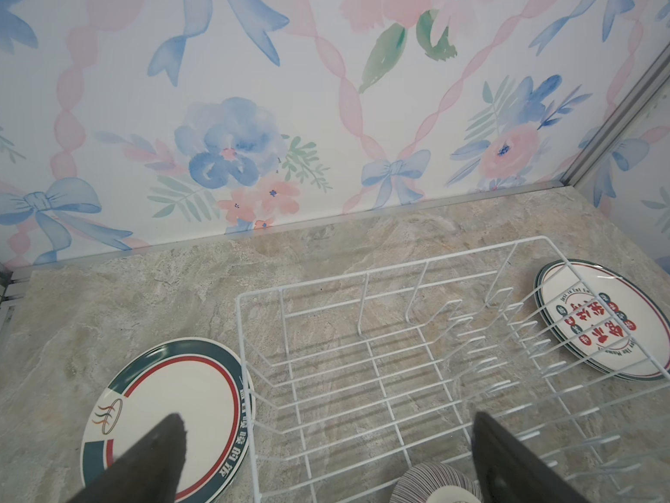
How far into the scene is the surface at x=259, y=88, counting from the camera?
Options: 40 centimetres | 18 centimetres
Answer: 40 centimetres
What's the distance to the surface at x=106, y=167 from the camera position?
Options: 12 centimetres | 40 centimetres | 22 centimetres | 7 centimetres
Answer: 40 centimetres
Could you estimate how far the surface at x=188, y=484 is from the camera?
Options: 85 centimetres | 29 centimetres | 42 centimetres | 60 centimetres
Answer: 29 centimetres
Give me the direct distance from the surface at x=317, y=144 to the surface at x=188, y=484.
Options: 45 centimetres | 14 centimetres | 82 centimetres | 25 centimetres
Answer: 45 centimetres
